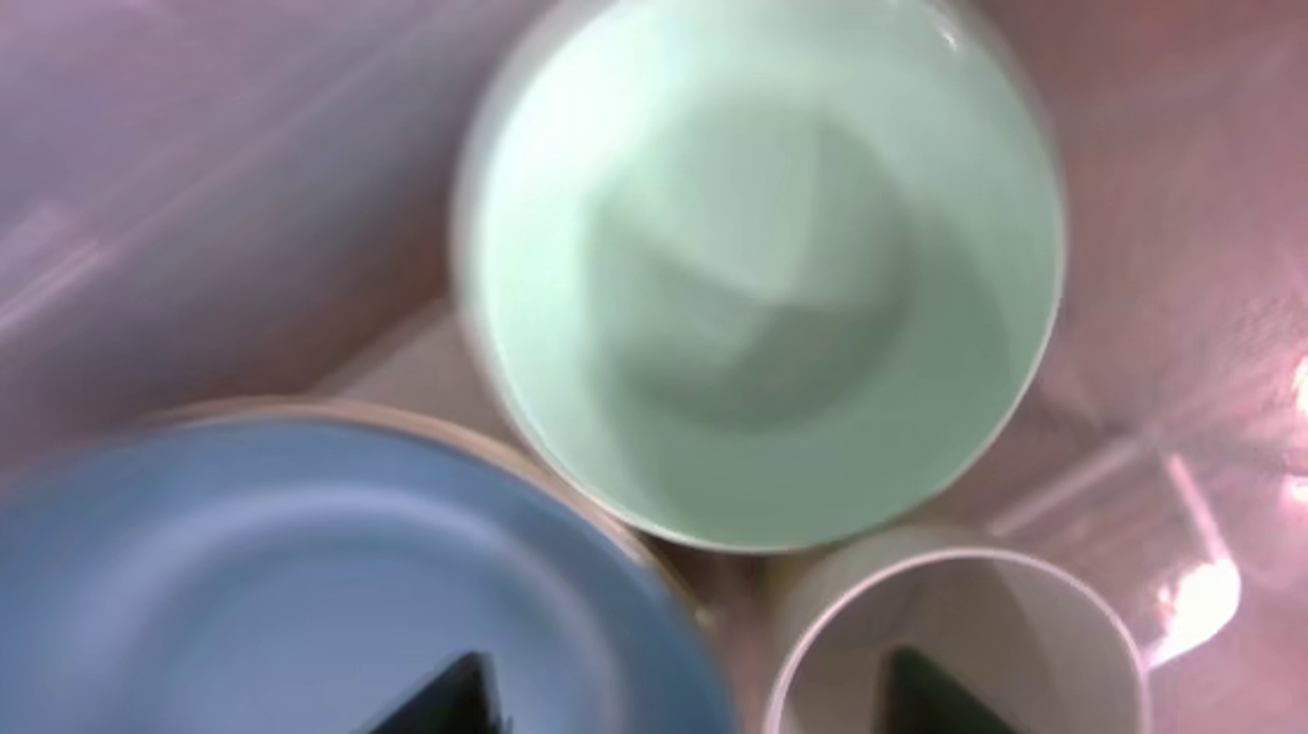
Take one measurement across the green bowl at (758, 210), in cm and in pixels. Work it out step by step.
Real size ≈ 12.3 cm
Opposite edges: (462, 274), (1059, 274)
Size in pixels = 1059 − 462 = 597 px
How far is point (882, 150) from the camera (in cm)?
19.2
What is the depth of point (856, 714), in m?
0.243
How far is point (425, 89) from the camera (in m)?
0.206
